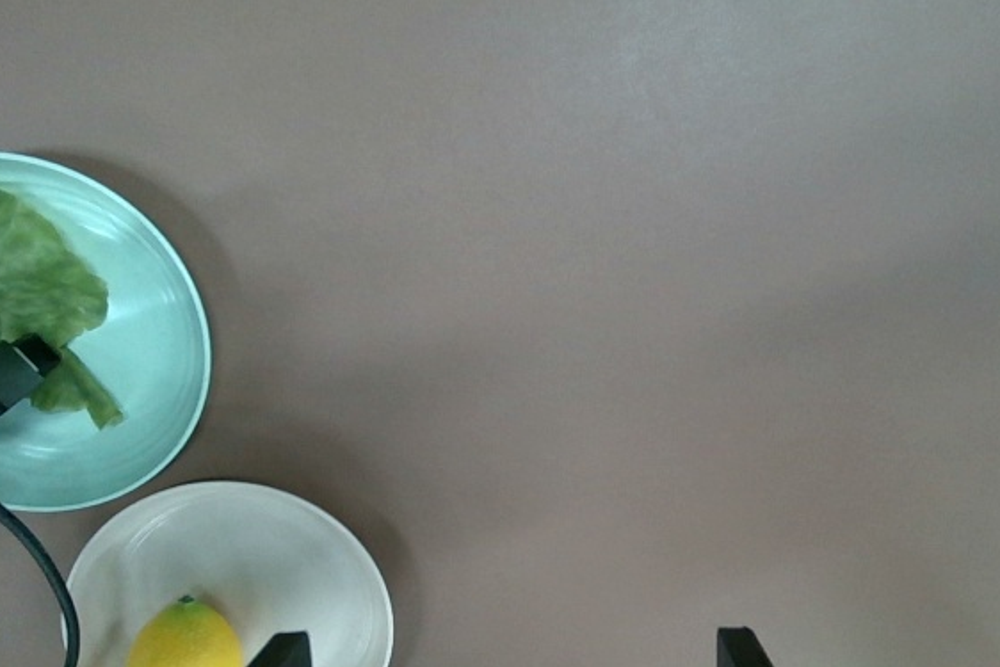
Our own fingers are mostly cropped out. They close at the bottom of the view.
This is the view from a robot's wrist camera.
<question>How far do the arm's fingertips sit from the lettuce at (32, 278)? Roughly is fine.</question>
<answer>0.37 metres.</answer>
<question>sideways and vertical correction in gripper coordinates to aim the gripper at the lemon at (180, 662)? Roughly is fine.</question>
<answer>Left 0.20 metres, down 0.12 metres.</answer>
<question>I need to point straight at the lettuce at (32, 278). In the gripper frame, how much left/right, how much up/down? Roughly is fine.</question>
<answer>Left 0.28 metres, up 0.09 metres.</answer>
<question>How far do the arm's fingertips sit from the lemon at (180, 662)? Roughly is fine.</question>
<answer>0.32 metres.</answer>
